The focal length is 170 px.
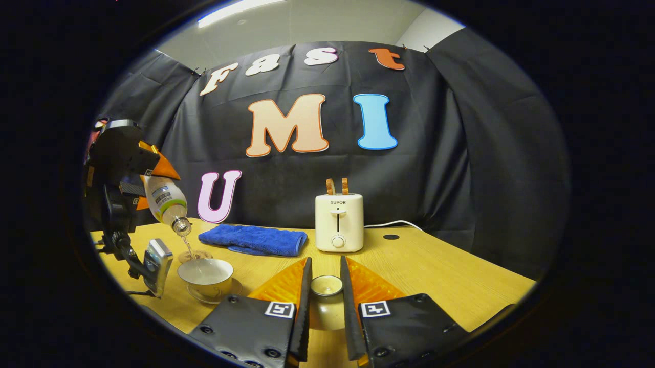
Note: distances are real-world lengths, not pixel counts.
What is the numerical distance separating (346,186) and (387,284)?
43.0cm

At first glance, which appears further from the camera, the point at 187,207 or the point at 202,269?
the point at 187,207

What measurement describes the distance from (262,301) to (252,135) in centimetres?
81.5

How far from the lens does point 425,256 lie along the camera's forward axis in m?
0.334

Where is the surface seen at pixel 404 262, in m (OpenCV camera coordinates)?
(0.180, 0.201, 0.323)

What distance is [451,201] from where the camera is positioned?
0.616 m

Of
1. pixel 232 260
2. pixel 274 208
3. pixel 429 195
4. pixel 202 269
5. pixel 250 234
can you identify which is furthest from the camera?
pixel 274 208

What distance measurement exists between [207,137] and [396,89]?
1.128 metres

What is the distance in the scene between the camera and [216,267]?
0.650 feet

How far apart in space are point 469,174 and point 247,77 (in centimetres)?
142.8

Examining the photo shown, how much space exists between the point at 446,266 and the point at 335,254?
11.63 inches

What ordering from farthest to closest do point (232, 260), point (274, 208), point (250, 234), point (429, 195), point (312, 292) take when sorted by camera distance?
point (274, 208)
point (429, 195)
point (250, 234)
point (232, 260)
point (312, 292)

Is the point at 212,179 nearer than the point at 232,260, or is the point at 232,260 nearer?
the point at 232,260

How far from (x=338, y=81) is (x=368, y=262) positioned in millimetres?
883

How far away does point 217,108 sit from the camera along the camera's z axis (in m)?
0.760

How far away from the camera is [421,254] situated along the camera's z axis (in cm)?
35.0

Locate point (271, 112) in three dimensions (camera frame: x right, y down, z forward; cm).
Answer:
(-27.5, -41.7, 68.8)

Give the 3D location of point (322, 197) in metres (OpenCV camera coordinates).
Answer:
(-0.014, 0.028, 0.433)

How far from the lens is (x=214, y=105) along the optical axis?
2.509ft

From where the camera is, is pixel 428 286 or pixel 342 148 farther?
pixel 342 148

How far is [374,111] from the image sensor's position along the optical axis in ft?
2.160

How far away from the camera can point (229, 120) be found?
2.448 ft

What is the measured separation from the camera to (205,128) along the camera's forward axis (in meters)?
0.775
